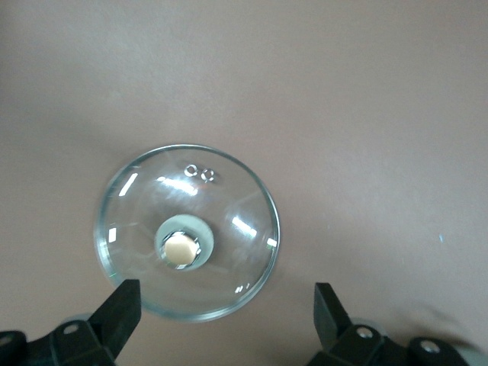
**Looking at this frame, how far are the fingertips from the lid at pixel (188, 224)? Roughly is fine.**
Something like 20 centimeters.

